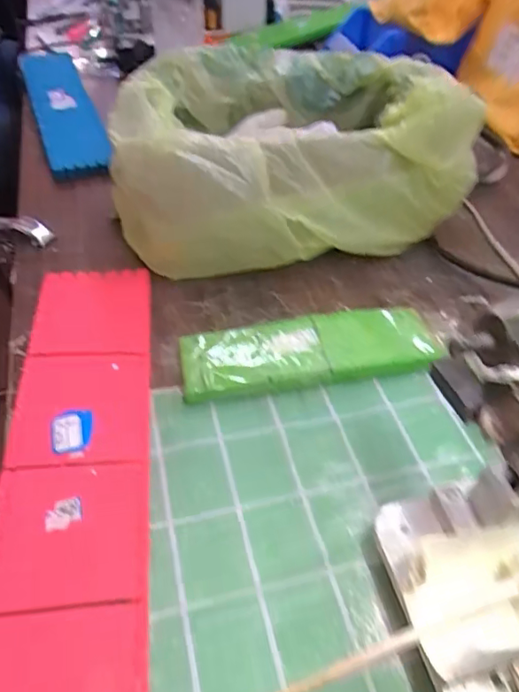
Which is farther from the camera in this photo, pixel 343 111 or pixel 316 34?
pixel 316 34

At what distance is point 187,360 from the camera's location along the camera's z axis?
364mm

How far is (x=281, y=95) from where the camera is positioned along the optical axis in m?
0.460

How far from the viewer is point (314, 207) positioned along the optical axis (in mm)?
406

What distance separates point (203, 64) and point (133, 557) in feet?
1.171

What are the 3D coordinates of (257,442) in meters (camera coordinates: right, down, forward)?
(-0.001, 0.059, 0.335)

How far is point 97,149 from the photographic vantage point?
29.75 inches

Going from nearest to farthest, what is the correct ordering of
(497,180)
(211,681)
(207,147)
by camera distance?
(211,681), (207,147), (497,180)

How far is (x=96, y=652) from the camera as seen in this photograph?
0.242m

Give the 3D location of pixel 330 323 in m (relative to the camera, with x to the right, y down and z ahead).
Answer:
(0.052, -0.016, 0.396)

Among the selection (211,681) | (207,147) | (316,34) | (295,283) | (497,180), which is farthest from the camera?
(316,34)

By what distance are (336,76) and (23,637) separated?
46.4cm

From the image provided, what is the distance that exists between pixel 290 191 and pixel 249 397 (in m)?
0.158

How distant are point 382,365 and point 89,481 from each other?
0.659ft

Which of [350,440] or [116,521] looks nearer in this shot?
[116,521]

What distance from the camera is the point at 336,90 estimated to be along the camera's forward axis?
1.581 ft

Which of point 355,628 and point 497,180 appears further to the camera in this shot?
point 497,180

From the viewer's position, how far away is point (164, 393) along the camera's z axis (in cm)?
35.9

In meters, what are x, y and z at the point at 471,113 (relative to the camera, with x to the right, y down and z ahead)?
(0.149, -0.163, 0.384)

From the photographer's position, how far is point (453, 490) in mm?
282

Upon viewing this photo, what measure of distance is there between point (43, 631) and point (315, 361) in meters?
0.215

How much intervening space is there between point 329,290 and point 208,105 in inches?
7.90

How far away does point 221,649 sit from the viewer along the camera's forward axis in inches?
10.24
